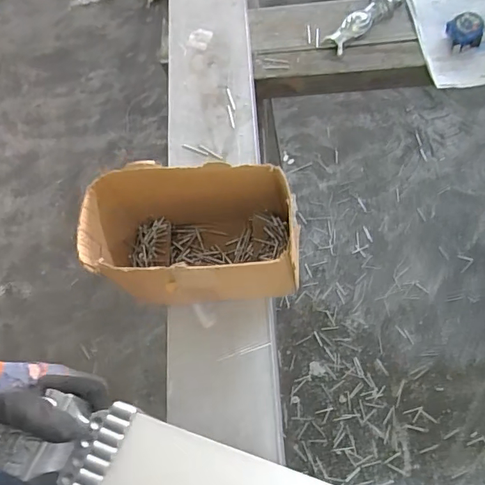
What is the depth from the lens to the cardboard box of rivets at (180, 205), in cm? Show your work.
Edges: (76, 232), (298, 236)
Real size across the line of sight ≈ 29.9 cm
Size in pixels = √((298 - 76)² + (236 - 232)²) = 222 px
Focal length ≈ 460 px
Distance = focal length · real size / size in pixels = 460 · 29.9 / 222 = 62.0 cm
